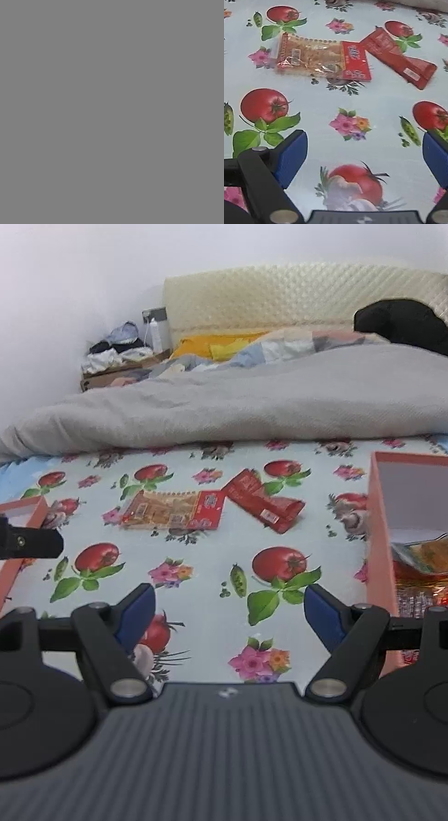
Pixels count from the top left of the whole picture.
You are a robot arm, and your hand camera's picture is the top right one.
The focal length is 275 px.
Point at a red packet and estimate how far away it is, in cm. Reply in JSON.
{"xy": [399, 58], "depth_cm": 50.1}
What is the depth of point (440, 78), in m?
0.512
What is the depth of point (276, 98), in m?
0.379
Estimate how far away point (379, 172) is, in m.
0.327
